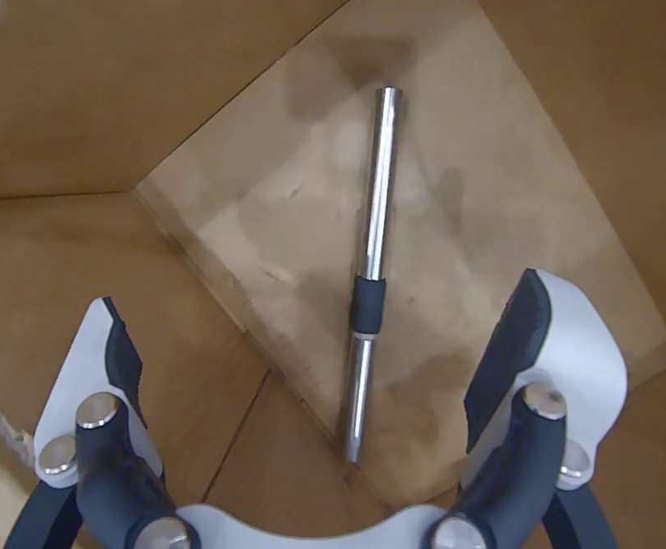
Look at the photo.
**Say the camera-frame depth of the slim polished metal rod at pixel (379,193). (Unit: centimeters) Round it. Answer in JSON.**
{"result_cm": 22}

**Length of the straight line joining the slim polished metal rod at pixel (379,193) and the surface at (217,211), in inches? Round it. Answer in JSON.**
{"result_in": 4}

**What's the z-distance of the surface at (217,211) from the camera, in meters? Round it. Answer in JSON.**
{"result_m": 0.24}

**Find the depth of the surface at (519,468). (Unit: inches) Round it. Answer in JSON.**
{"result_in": 3}

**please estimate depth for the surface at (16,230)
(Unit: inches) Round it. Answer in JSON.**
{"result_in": 6}

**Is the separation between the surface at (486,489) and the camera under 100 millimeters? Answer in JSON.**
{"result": true}

